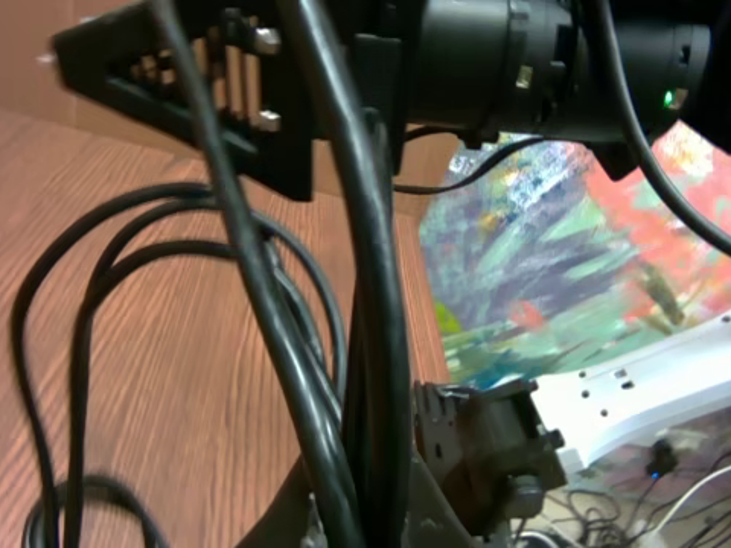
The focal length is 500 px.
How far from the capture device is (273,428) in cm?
49.1

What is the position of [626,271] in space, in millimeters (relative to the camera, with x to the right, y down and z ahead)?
(545, -5, 1019)

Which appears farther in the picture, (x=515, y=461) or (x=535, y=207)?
(x=535, y=207)

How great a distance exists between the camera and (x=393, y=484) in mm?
68

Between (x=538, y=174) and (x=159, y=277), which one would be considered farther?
(x=538, y=174)

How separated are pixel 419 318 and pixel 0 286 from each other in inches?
19.33

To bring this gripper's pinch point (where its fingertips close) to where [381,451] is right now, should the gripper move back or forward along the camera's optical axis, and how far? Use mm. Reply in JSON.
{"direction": "back", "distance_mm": 25}

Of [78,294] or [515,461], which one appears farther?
[78,294]

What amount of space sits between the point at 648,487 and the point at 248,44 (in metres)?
1.784

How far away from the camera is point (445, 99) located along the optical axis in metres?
0.177

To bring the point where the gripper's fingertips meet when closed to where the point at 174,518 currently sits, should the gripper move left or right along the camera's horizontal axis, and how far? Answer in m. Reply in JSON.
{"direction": "left", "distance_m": 0.155}

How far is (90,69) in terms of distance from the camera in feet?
0.474

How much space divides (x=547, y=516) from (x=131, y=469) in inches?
56.20

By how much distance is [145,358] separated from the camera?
0.506 metres

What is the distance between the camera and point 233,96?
0.465 ft

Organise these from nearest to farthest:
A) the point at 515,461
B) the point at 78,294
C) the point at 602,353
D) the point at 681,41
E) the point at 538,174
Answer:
the point at 681,41 < the point at 515,461 < the point at 78,294 < the point at 538,174 < the point at 602,353

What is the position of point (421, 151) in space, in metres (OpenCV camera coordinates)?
(0.094, -0.205, 0.828)

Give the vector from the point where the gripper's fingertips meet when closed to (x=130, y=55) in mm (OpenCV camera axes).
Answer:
(-68, -96, 46)

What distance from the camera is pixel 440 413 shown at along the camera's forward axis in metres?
0.545

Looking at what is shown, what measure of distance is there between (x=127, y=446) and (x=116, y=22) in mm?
394

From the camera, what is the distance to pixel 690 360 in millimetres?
354

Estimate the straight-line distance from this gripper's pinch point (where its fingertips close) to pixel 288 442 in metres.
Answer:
0.420

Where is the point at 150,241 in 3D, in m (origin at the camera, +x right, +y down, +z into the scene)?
(-0.274, -0.042, 0.633)

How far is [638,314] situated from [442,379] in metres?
0.714

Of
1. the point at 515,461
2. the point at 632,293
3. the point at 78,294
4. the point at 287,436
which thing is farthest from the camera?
the point at 632,293

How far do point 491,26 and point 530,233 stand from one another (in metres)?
0.836

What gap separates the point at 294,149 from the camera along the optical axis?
145 mm
